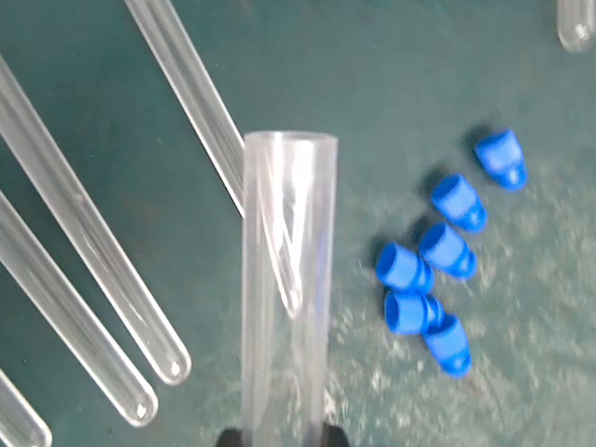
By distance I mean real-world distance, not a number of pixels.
**Question:** Please compute the straight-line distance between the spot at pixel <22, 25> and the spot at pixel <544, 443>.
**Answer:** Around 26.5 cm, point to point.

**Question:** So which is further, the spot at pixel <544, 443> or the spot at pixel <22, 25>?
**Answer:** It's the spot at pixel <544, 443>.

**Question:** dist the spot at pixel <1, 385> to the spot at pixel <464, 255>?
**Answer:** I'd say 18.8 cm.

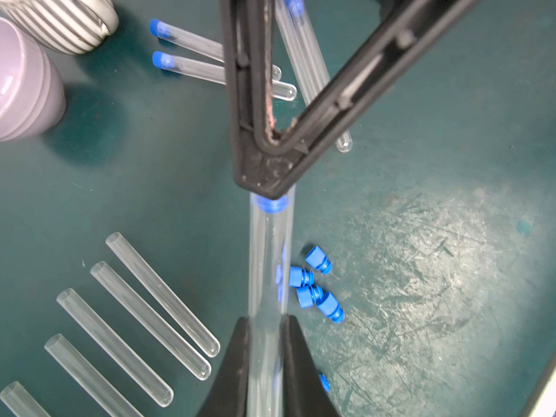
**Question:** Please compute the straight-line distance between the spot at pixel <490, 84> and the spot at pixel <329, 326>.
**Answer:** Around 23.0 cm, point to point.

**Question:** So which is further, the spot at pixel <469, 156> or the spot at pixel <218, 61>?
**Answer:** It's the spot at pixel <218, 61>.

**Question:** dist the spot at pixel <205, 242> to the spot at pixel <195, 141>?
**Answer:** I'd say 9.4 cm.

